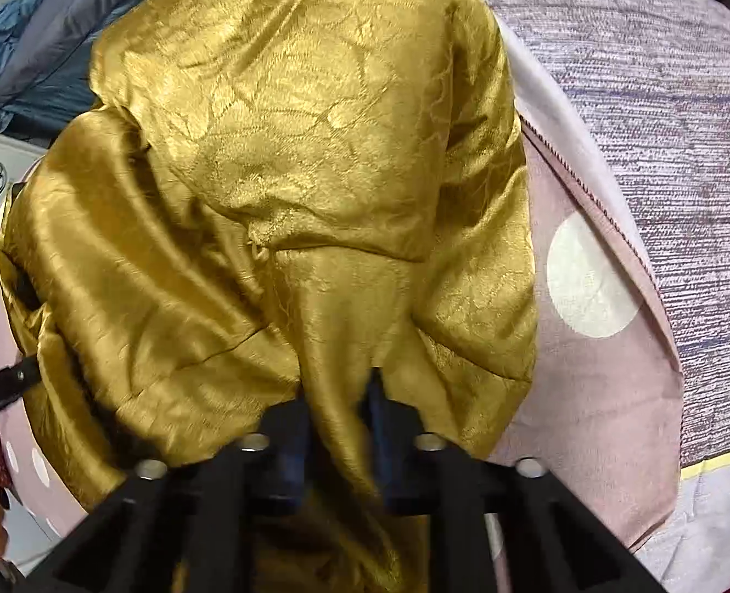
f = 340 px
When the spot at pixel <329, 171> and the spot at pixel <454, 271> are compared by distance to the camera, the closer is the spot at pixel <329, 171>.
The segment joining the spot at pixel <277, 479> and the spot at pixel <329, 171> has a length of 7.9 cm.
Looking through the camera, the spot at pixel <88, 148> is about 11.2 cm away.
